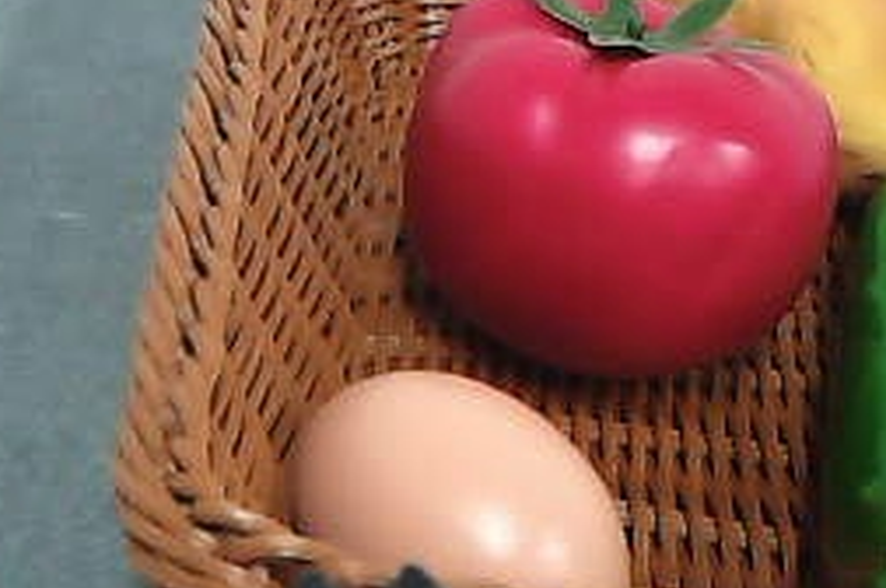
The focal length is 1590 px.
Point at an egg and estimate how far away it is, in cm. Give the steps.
Position in the image: (457, 484)
Endpoints: (292, 459), (614, 503)
Size in pixels = √((614 − 292)² + (503 − 459)²) = 325 px
True size ≈ 5.1 cm
Depth = focal length × true size ÷ size in pixels = 1590 × 5.1 ÷ 325 = 25.0 cm
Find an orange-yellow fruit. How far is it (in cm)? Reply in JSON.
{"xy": [831, 26], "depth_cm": 35.6}
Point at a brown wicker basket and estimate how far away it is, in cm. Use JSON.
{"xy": [236, 187], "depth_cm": 27.2}
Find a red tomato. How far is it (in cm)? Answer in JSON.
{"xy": [621, 187], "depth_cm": 28.4}
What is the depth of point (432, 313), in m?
0.34
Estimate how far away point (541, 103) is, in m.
0.29
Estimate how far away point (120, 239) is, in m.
0.36
